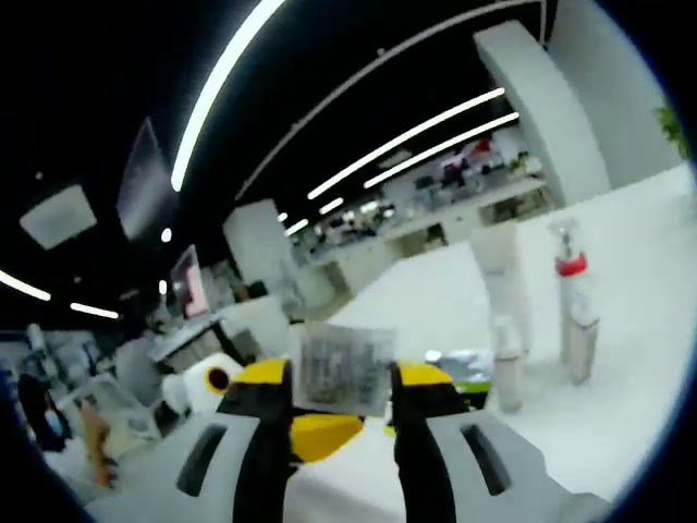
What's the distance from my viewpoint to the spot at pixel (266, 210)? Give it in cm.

Approximately 463.4 cm.

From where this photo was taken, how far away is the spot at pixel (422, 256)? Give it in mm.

Approximately 1025 mm.

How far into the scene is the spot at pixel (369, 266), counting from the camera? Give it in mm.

Approximately 2928 mm.

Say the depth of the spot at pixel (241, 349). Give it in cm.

Approximately 182.2 cm.

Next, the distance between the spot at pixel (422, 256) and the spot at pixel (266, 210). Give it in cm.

Approximately 426.5 cm.

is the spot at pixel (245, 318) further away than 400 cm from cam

No.

